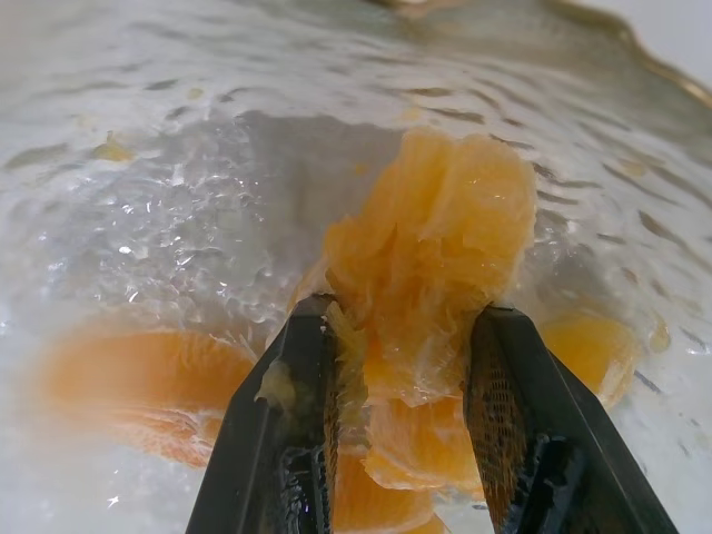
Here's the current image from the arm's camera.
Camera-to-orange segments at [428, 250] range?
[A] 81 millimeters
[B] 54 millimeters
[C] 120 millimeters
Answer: [A]
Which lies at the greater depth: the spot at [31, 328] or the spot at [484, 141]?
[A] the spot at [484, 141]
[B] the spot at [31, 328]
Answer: [B]
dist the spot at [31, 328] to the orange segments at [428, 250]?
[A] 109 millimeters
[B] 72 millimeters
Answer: [A]
